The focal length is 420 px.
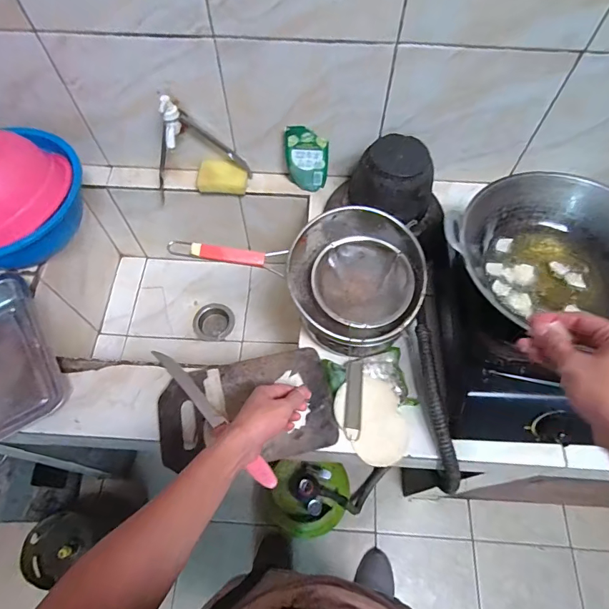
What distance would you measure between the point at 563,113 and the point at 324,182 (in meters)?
0.47

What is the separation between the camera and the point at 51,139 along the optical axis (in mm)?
805

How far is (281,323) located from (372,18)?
2.266 ft

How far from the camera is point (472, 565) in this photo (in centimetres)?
126.6

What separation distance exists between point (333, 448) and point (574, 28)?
754 mm

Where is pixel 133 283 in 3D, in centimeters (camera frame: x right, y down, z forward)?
(-46.3, -5.7, 113.4)

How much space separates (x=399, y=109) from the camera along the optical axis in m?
0.79

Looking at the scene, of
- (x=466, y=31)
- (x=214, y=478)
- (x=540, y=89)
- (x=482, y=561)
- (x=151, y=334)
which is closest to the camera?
(x=214, y=478)

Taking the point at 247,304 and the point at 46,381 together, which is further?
the point at 247,304

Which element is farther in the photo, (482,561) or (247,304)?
(482,561)

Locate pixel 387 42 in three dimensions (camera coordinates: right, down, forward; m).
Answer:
(0.135, -0.430, 0.688)

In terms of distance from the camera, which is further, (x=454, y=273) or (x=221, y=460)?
(x=454, y=273)

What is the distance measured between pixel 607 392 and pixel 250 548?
1.22 meters

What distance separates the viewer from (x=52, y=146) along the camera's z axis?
0.81m

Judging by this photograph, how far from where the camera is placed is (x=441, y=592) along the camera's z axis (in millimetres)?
1238

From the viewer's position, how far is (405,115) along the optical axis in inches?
31.64

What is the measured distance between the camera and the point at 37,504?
114.1 centimetres

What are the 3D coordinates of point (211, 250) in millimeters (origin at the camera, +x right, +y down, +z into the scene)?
(-145, -84, 655)

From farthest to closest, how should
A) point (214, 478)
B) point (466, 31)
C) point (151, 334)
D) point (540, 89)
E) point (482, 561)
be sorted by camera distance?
point (482, 561) > point (151, 334) > point (540, 89) > point (466, 31) > point (214, 478)

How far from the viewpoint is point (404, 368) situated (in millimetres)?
729

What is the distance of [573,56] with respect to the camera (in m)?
0.69

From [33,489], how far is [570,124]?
5.009 ft

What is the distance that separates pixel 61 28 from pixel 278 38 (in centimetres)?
36.5
